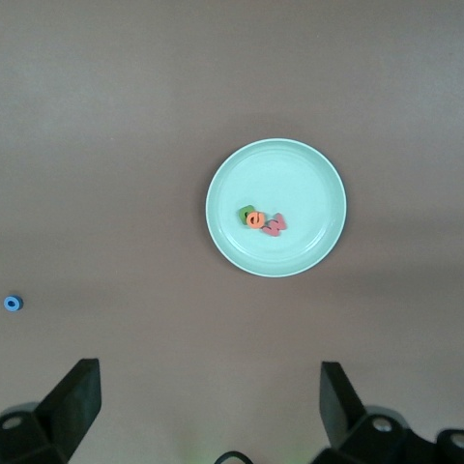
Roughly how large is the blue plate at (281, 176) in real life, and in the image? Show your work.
Actual size ≈ 19.7 cm
Opposite edges: (226, 257), (325, 159)
Size in pixels = √((325 − 226)² + (257 − 159)²) = 139 px
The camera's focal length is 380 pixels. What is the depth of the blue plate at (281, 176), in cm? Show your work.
Depth = focal length × actual size ÷ size in pixels = 380 × 19.7 ÷ 139 = 53.9 cm
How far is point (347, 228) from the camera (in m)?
0.555
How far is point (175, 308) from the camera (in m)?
0.592
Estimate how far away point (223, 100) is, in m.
0.517
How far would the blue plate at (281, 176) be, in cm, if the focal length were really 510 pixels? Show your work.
Depth = focal length × actual size ÷ size in pixels = 510 × 19.7 ÷ 139 = 72.3 cm
